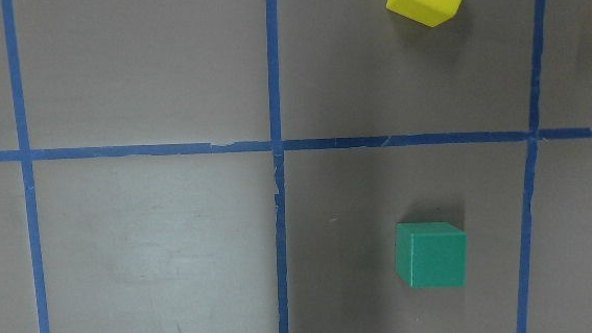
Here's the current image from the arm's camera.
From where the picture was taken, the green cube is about 42.4 centimetres away.
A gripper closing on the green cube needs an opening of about 6.2 centimetres.
